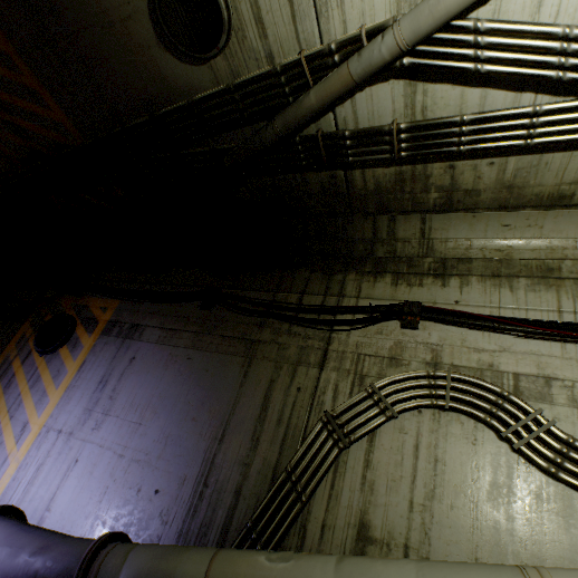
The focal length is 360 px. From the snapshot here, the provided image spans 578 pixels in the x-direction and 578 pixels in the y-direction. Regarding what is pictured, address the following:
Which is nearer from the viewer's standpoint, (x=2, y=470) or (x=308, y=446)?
(x=308, y=446)

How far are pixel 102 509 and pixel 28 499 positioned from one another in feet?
4.02

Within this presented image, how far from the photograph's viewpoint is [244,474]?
3830 millimetres

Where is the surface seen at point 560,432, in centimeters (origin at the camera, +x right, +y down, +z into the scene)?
(245, 131, 328)

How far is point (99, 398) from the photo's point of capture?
503 cm

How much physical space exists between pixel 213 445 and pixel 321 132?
397cm

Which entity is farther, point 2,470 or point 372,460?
point 2,470

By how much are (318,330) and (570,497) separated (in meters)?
2.89

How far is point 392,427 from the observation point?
148 inches

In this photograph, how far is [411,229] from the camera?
5136 millimetres

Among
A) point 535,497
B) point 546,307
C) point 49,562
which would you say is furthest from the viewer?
point 546,307

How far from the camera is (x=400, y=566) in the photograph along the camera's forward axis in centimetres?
218

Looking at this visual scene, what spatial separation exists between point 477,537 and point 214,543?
2.47m

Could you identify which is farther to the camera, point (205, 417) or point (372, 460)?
point (205, 417)

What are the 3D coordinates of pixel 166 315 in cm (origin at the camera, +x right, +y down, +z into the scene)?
(-201, 45, 572)

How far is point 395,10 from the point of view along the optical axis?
3343 mm

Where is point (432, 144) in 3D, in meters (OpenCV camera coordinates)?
(1.54, -1.54, 4.07)

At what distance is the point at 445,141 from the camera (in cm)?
401

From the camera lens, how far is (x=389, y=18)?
3300 mm

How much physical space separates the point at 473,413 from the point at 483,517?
91 cm

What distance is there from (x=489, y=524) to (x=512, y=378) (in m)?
1.43

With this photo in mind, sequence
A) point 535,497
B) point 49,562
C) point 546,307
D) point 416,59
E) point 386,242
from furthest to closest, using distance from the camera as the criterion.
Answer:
point 386,242, point 546,307, point 416,59, point 535,497, point 49,562

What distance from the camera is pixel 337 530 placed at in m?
3.29
